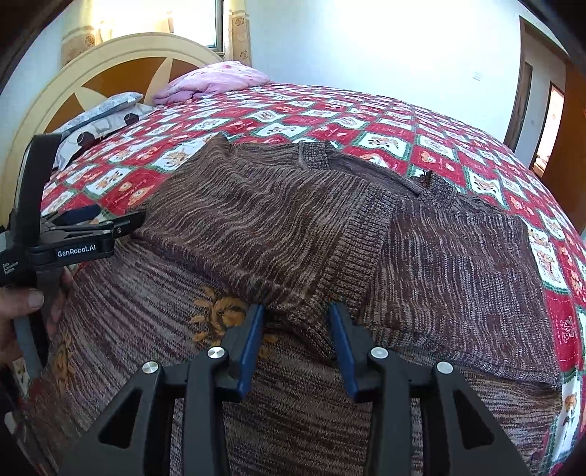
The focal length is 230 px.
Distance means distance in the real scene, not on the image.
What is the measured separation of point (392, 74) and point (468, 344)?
2.064 metres

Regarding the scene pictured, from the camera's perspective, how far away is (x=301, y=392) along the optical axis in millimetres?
91

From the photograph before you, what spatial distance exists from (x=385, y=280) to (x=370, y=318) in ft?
0.088

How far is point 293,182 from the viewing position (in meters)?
0.185

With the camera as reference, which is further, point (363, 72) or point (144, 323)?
point (363, 72)

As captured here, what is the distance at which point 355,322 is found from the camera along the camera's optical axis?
10.9 cm

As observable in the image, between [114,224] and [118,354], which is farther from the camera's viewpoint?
[114,224]

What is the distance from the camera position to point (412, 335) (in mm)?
103

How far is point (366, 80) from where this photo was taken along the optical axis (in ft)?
4.630

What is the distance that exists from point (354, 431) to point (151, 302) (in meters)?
0.139

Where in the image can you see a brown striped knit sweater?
[278,234]

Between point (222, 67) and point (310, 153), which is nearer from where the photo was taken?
point (310, 153)

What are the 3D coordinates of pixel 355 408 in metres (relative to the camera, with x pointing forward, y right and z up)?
(0.084, 0.028, -0.074)

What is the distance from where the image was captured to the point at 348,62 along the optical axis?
1.346m

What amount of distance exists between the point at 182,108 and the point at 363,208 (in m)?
0.853

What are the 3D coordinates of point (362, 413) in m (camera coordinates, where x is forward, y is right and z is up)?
(0.082, 0.031, -0.076)

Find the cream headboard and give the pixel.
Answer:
[121,73]

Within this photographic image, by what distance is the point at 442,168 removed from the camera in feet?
0.913

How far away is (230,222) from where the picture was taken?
154 millimetres
